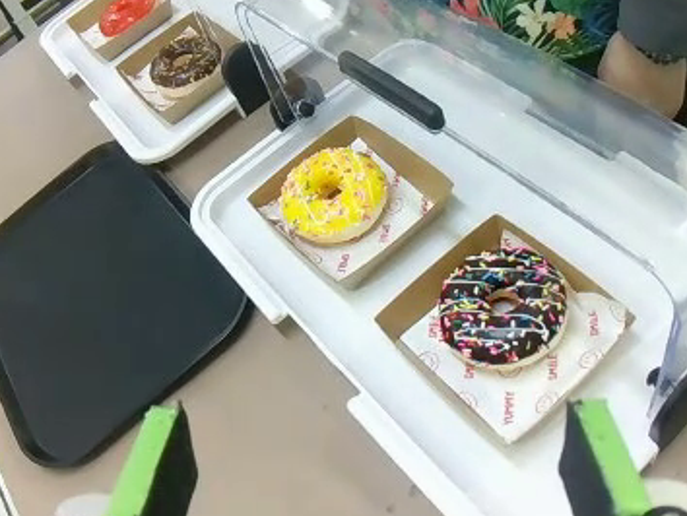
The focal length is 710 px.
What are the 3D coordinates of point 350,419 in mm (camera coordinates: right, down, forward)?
(5, 121, 521)

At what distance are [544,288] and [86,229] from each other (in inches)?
19.19

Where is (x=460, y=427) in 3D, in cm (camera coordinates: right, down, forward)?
(7.8, 11.4, 46.0)

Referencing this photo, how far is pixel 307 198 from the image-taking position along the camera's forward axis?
1.869 ft

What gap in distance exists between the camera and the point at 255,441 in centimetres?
53.9

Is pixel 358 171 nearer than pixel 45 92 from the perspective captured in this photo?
Yes

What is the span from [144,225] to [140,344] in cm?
13.8

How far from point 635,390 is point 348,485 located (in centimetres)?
21.1

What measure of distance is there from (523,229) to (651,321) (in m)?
0.12

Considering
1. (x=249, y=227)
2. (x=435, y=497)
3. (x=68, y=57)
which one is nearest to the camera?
(x=435, y=497)

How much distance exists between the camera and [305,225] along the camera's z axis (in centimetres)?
56.2

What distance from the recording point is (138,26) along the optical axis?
878mm

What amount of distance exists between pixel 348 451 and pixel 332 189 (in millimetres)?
213

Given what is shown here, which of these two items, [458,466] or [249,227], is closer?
[458,466]

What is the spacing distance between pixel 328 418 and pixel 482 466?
0.442 feet

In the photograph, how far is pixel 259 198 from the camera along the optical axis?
0.62 metres

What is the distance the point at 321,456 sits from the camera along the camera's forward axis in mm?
517

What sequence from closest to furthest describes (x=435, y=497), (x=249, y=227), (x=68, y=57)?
(x=435, y=497)
(x=249, y=227)
(x=68, y=57)

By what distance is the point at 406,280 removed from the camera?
1.784ft

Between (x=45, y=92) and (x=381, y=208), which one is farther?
(x=45, y=92)

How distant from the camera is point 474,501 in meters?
0.43

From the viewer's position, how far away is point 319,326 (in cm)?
54.3

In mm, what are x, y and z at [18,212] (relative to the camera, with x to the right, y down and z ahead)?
(-389, -51, 787)
